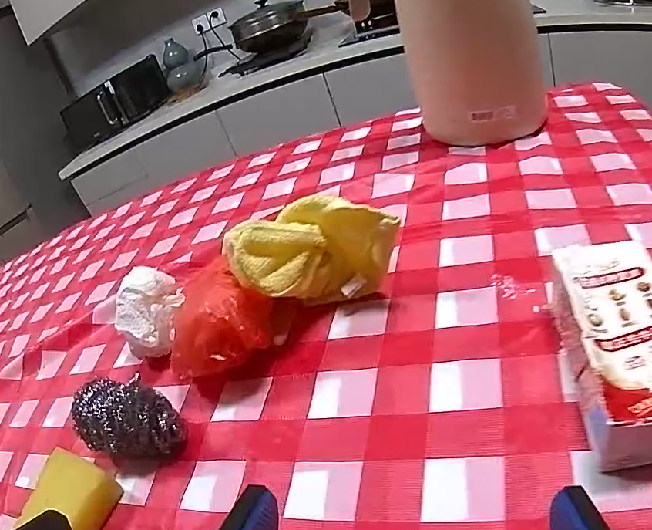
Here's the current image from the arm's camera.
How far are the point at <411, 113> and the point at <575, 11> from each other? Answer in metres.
It's about 1.287 metres.

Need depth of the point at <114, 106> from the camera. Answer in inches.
Maybe 76.6 inches.

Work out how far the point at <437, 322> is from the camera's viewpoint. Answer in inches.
About 10.0 inches from the camera.

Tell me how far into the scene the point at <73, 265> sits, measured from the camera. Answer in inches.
Roughly 23.2 inches.

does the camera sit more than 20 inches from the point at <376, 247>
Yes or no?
no

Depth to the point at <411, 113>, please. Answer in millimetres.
Roughly 561 millimetres from the viewpoint.

